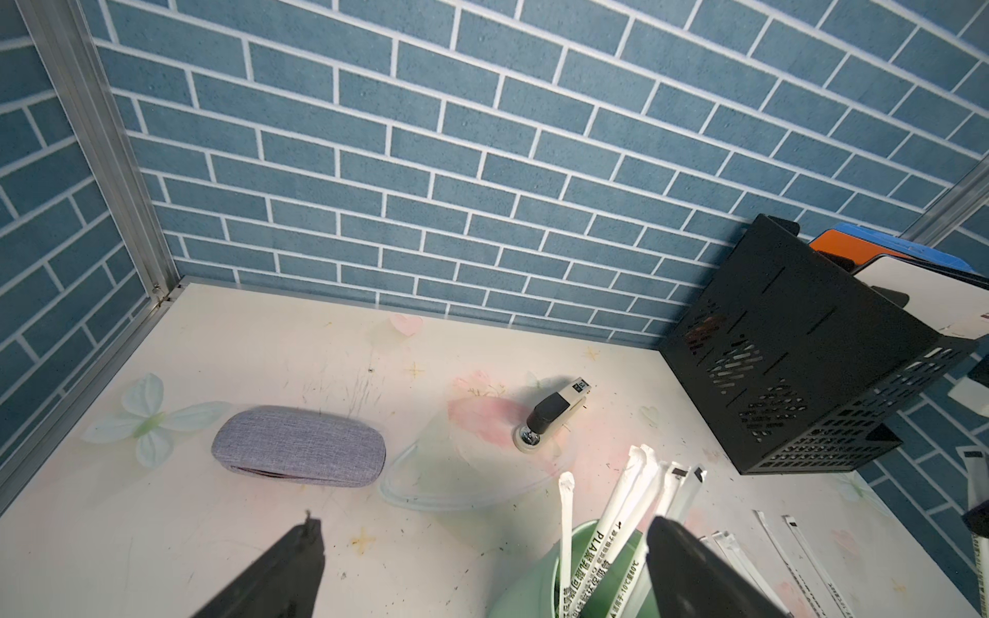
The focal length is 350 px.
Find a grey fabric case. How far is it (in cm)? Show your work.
Location: (279, 443)
Opposite edges: (293, 481), (305, 410)
Size in the image = sqrt((305 - 293)^2 + (481 - 410)^2) = 72 px
Actual size ≈ 7.1 cm
Distance from the camera = focal length * actual size / size in the image = 350 * 7.1 / 72 = 34.5 cm
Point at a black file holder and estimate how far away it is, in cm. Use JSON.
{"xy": [795, 357], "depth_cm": 47.0}
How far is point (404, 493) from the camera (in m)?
0.373
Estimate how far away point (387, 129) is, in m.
0.429
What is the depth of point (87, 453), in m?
0.321
